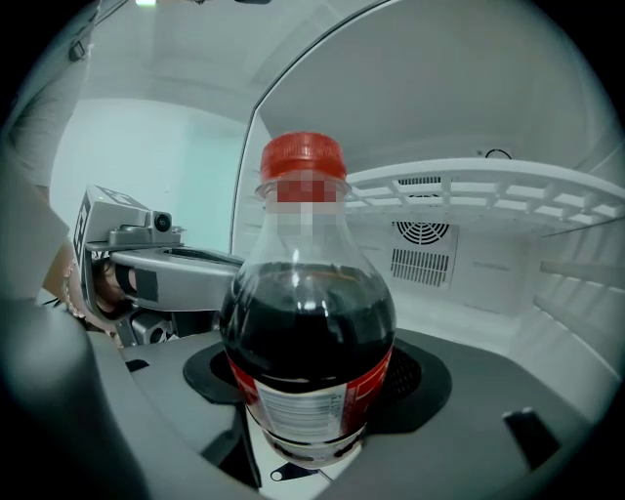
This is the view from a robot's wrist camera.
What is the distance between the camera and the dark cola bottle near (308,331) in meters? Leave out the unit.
0.064
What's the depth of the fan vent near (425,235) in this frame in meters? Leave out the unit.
0.189
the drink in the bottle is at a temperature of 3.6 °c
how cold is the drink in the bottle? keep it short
3.6 °c
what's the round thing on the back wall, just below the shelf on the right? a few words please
a fan vent
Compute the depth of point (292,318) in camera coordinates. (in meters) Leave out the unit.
0.065
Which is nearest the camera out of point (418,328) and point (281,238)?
point (281,238)
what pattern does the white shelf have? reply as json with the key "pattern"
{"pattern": "grid of openings"}
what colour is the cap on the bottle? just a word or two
red
